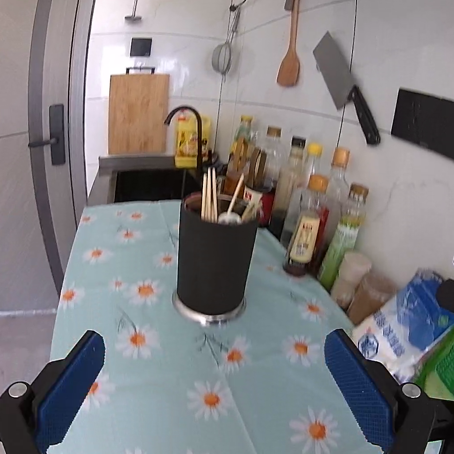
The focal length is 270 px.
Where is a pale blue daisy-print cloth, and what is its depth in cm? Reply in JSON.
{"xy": [218, 431], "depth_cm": 25.7}
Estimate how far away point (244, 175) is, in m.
0.73
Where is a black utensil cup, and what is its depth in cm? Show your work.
Position in the image: (213, 253)
Edge pixels: (178, 254), (249, 266)
Span in pixels = √((249 − 178)² + (266 − 254)²) = 72 px
Real span ≈ 9.9 cm
Distance from the camera = focal length × real span / span in pixels = 270 × 9.9 / 72 = 37.1 cm
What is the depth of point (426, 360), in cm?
29.1
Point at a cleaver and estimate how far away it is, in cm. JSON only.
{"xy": [334, 67], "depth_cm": 43.3}
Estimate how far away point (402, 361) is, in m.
0.30
